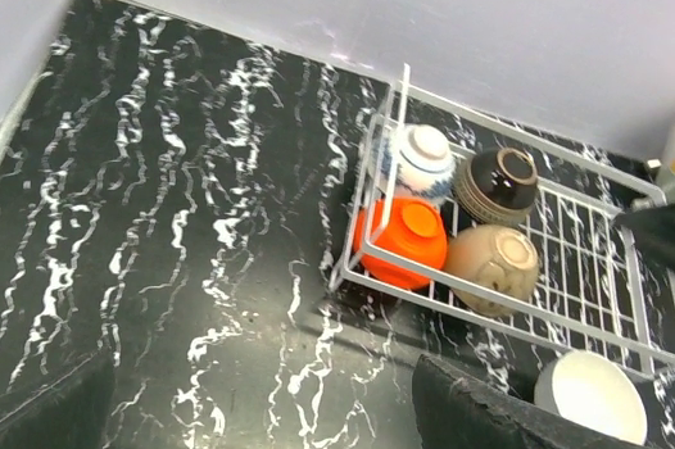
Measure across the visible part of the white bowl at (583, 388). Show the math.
True size ≈ 12.2 cm
Edges: (542, 370), (644, 412)
Apparent size = sqrt((644 - 542)^2 + (412 - 370)^2) = 110 px
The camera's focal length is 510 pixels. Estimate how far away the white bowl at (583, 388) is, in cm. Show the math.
Distance = focal length * true size / apparent size = 510 * 12.2 / 110 = 56.6 cm
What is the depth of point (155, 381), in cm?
48.5
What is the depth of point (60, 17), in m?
0.661
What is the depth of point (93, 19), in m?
0.677
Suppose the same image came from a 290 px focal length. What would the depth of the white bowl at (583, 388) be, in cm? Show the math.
Distance = focal length * true size / apparent size = 290 * 12.2 / 110 = 32.2 cm
